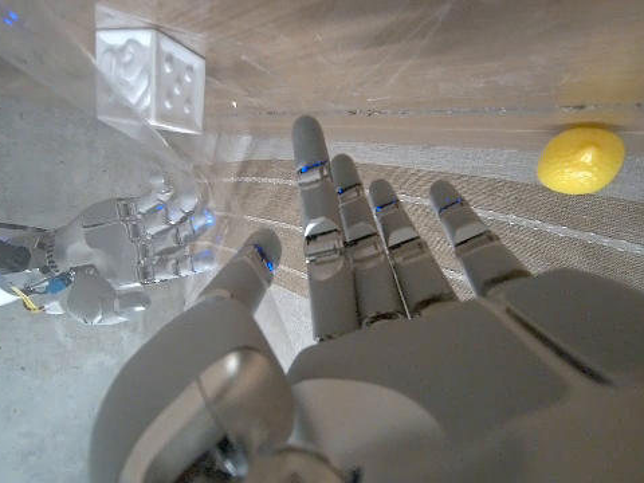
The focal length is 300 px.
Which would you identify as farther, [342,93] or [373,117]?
[373,117]

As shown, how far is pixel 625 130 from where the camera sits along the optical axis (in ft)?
0.991

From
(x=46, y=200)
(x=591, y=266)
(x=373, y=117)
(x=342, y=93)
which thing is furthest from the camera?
(x=46, y=200)

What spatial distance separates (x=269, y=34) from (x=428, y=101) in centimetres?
17.0

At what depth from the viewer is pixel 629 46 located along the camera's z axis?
15.7cm

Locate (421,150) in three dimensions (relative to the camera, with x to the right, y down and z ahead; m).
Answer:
(0.182, -0.153, 0.580)

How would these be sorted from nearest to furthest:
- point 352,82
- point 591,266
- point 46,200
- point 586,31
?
point 586,31 → point 352,82 → point 591,266 → point 46,200

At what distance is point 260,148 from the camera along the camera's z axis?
843 mm

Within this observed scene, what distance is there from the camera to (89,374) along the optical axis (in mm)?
971

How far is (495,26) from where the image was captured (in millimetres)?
151

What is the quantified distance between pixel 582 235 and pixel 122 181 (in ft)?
3.760

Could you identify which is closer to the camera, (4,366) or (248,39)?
(248,39)

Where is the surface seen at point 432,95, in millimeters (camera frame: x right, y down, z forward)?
(94, -115, 274)

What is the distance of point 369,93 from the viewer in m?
0.288

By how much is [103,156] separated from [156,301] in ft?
1.687

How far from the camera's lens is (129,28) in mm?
191

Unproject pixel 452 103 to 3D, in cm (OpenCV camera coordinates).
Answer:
(11.7, -11.5, 29.0)

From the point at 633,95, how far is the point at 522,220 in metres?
0.304

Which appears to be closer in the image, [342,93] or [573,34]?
[573,34]

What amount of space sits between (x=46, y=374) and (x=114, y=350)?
20.1 cm

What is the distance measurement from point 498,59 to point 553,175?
17.1 cm

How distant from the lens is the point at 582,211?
45.5 centimetres

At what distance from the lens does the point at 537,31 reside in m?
0.153
